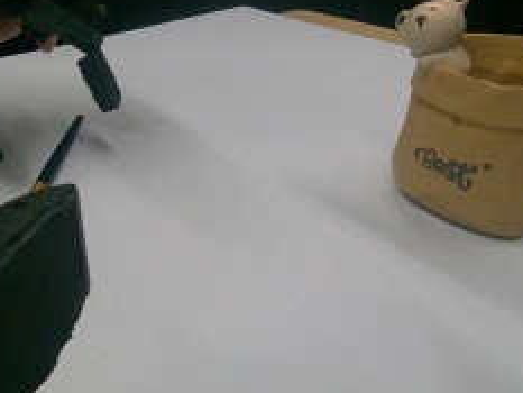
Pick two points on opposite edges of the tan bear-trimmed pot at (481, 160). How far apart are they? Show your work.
Actual span ≈ 9.9 cm
Opposite edges: (462, 223), (519, 36)
Span in pixels = sqrt((519 - 462)^2 + (223 - 36)^2) = 195 px
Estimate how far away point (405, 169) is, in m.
0.254
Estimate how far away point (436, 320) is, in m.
0.193
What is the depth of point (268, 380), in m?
0.173
